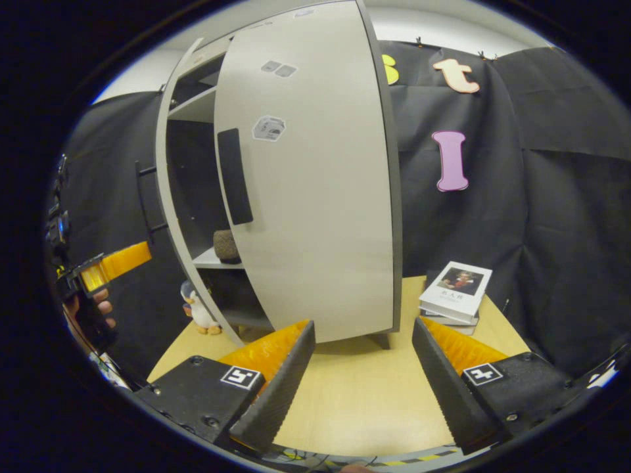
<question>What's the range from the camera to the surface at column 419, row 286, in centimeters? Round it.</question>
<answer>Close to 74 cm.</answer>
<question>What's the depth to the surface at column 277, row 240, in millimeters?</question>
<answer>Around 321 mm.</answer>
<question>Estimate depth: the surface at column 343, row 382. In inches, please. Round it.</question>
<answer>About 15 in from the camera.</answer>
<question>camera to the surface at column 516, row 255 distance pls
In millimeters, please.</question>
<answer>About 794 mm from the camera.</answer>
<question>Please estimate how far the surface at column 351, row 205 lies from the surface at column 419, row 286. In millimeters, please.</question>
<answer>Roughly 623 mm in a straight line.</answer>
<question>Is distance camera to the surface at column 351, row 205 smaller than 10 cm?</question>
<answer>No.</answer>
